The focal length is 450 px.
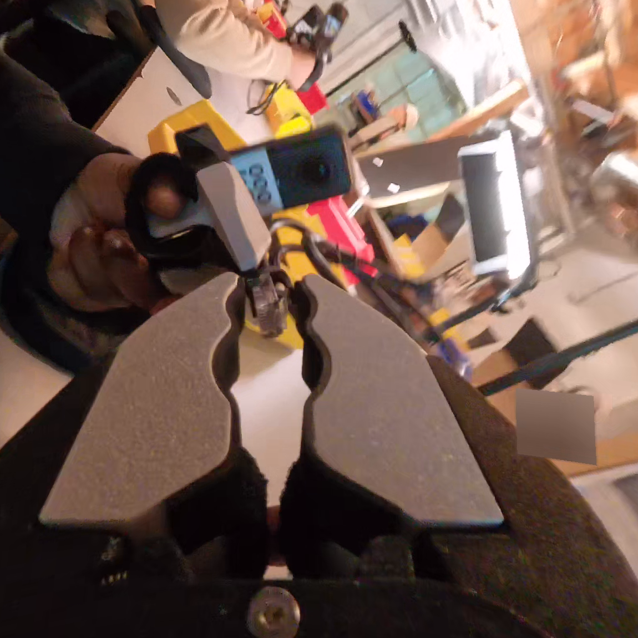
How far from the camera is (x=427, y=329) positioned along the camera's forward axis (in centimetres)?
110.6

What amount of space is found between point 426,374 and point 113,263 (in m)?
0.18

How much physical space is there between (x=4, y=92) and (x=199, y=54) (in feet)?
2.12

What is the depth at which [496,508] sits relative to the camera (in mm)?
70

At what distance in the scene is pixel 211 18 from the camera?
2.456 feet

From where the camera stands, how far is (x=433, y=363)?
9.7 centimetres

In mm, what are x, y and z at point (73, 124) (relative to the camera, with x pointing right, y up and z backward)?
(-147, 117, -251)

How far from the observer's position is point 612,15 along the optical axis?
14.495 ft

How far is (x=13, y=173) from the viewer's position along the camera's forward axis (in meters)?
0.23

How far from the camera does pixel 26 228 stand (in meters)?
0.24

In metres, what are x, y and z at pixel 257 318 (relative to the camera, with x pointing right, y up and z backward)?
(-0.021, 0.000, -0.143)

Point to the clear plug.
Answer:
(266, 304)

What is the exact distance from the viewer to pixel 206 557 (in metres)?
0.24
